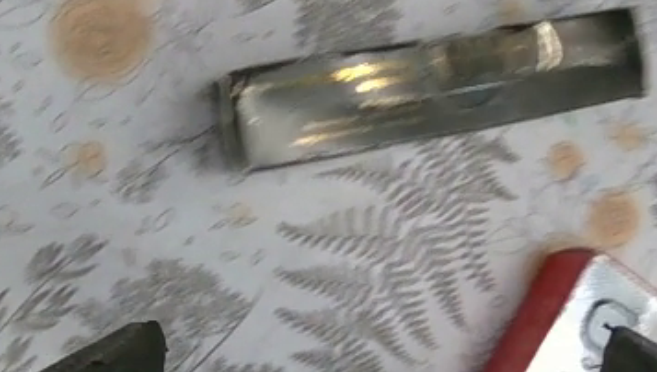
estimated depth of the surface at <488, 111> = 32.9 cm
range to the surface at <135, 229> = 34.1 cm
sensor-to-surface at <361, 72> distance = 31.7 cm
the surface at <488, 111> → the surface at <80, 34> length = 17.4 cm
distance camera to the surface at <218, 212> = 34.8 cm
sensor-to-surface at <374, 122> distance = 31.8 cm
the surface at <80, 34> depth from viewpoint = 34.4 cm
